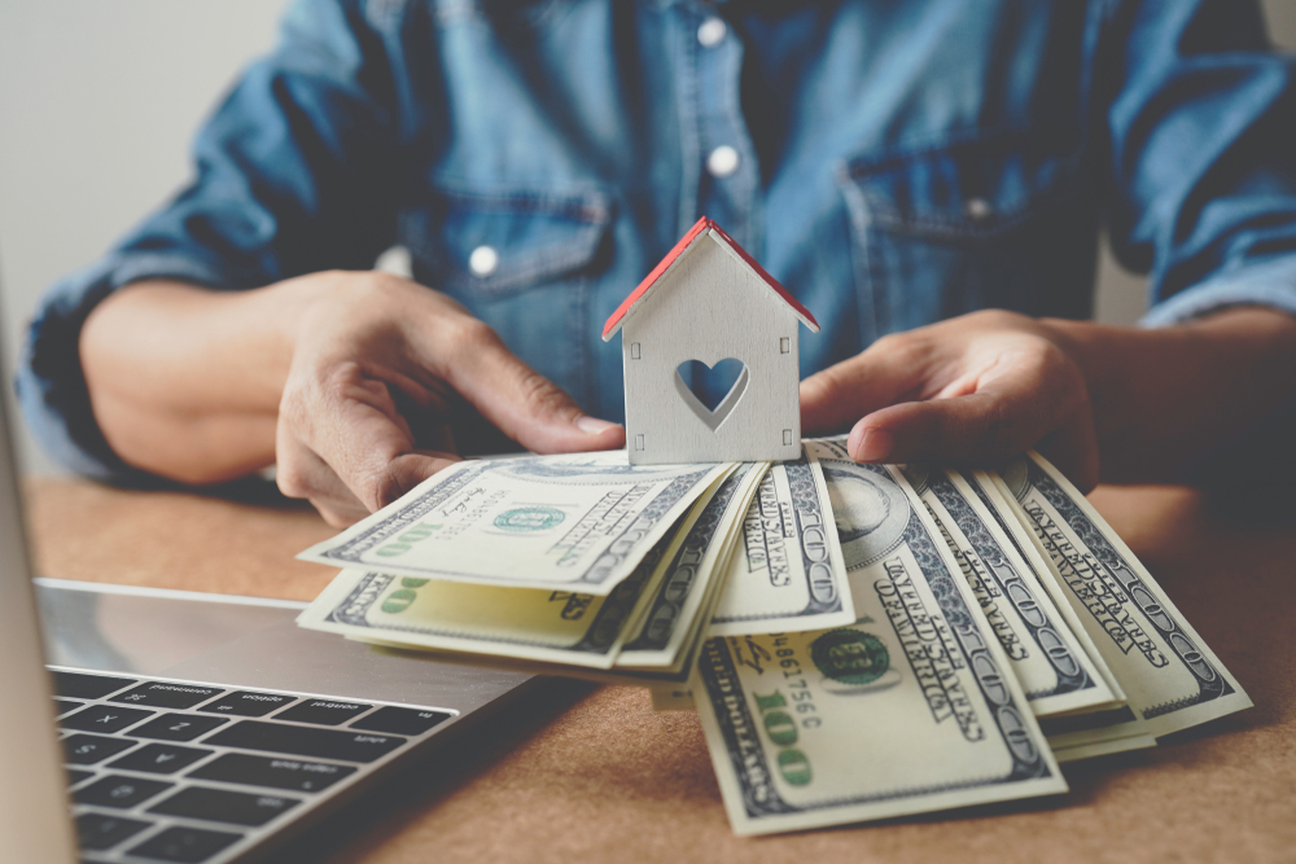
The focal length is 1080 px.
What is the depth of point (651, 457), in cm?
29.5
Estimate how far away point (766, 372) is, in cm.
28.4
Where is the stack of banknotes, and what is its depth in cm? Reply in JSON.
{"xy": [798, 614], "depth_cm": 22.6}
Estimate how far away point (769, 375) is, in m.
0.284
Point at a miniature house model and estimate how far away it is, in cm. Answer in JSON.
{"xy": [712, 333], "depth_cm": 28.1}
